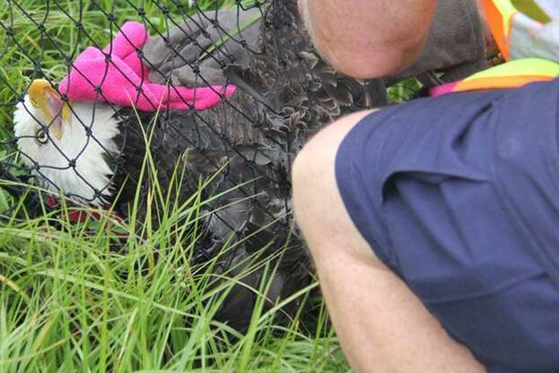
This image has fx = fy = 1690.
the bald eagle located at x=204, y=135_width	0.38 m
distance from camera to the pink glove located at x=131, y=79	1.71 m
